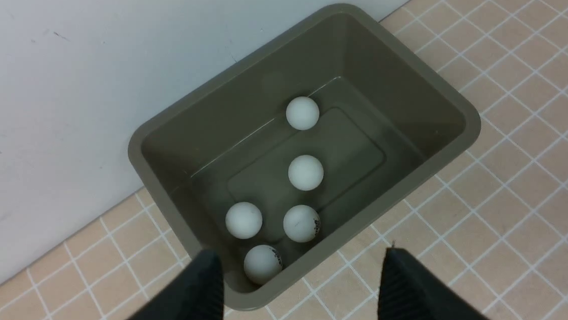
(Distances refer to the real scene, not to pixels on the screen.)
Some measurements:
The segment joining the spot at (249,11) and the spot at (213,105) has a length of 0.106 m.
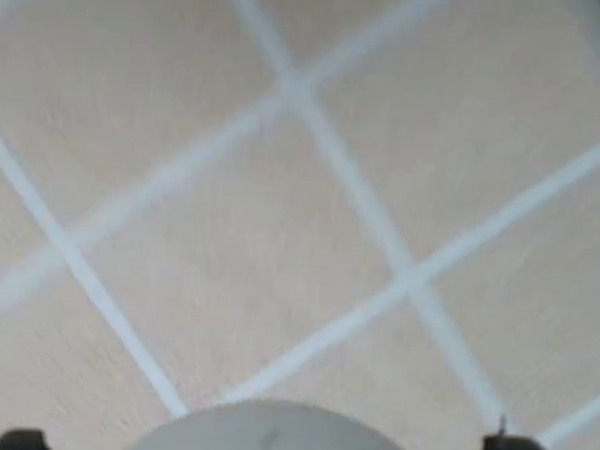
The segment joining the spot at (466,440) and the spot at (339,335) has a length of 0.031 m.
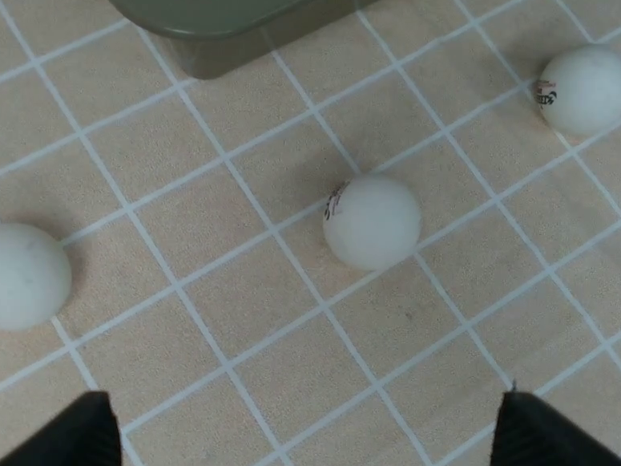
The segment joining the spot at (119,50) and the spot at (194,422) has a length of 0.168 m.
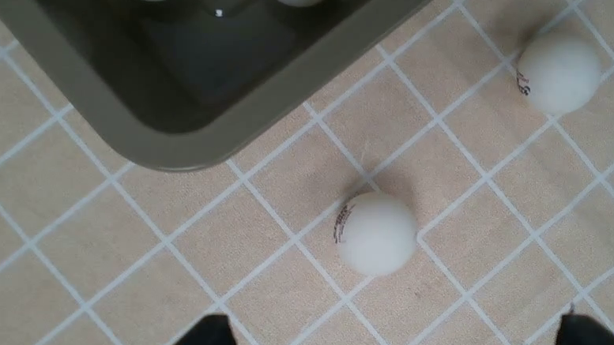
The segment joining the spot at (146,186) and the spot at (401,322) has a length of 0.142 m.
